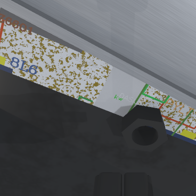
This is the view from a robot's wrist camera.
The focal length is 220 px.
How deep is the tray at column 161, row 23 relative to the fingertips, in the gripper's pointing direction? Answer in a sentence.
The approach depth from the fingertips to the tray at column 161, row 23 is about 76 mm.
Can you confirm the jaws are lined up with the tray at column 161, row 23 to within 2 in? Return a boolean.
False
